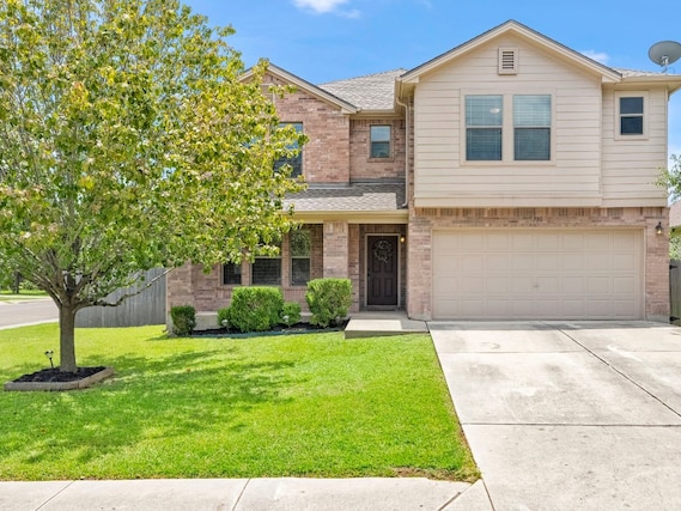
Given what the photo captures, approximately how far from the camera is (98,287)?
28.7ft

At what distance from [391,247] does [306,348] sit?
5093 mm

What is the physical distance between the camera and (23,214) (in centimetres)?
593

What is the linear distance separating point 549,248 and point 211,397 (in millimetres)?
8880

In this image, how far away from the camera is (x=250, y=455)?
4.66 metres

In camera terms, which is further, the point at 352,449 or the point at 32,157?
the point at 32,157

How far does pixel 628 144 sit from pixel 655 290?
356 centimetres

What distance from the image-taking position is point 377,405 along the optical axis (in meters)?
6.00

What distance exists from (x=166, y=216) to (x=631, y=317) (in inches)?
425

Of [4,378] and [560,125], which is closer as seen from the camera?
[4,378]

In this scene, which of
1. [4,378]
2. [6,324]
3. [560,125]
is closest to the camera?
[4,378]

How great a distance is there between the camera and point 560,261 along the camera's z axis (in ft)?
39.2

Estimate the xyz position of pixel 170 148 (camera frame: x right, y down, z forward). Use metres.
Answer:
(-2.57, -1.61, 7.57)

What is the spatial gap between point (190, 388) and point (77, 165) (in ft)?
11.5

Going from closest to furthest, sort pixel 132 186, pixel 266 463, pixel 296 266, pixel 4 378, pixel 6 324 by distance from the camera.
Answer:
pixel 266 463 → pixel 132 186 → pixel 4 378 → pixel 296 266 → pixel 6 324

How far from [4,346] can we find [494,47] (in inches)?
541

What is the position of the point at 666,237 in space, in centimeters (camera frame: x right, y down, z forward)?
(781, -43, 1163)

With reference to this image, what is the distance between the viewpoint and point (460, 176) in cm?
1173

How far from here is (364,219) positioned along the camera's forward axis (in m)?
12.8

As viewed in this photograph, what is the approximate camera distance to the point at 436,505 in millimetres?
3737

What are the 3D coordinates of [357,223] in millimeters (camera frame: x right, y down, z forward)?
(445, -850, 13008)

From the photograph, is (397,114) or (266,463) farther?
(397,114)

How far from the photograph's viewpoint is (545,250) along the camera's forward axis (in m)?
12.0
